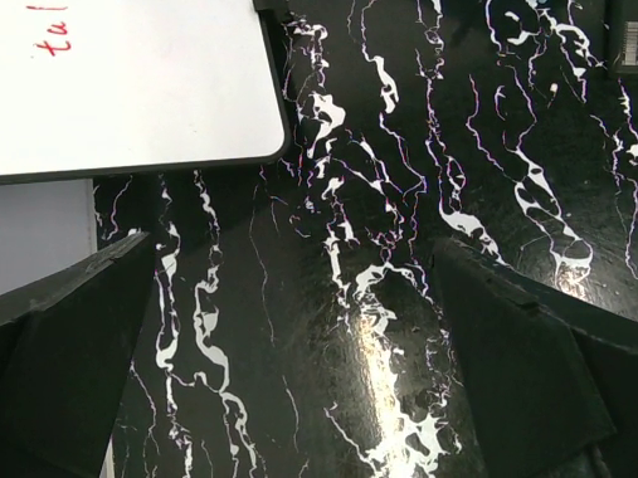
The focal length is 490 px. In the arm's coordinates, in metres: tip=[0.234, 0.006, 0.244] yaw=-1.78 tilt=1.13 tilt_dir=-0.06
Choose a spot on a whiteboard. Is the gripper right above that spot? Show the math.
Whiteboard: pixel (78, 30)
Going straight down, the gripper lands at: (389, 280)
Gap right in the picture ≈ -0.206 m
Gap up in the picture ≈ 0.176 m
Picture right, in the arm's axes = (cos(yaw), sin(yaw)) = (cos(-1.78), sin(-1.78)) = (-0.208, -0.978)
Picture up, in the arm's axes = (-sin(yaw), cos(yaw)) = (0.978, -0.208)
Move = gap right × picture right + gap up × picture up = -0.206 × (-0.208, -0.978) + 0.176 × (0.978, -0.208) = (0.215, 0.165) m
Target = tip + move = (0.234, 0.006) + (0.215, 0.165) = (0.449, 0.171) m
Length of the move = √(0.215² + 0.165²) = 0.271 m
Lined up (within 0.02 m)? 0.271 ≥ 0.02, so no
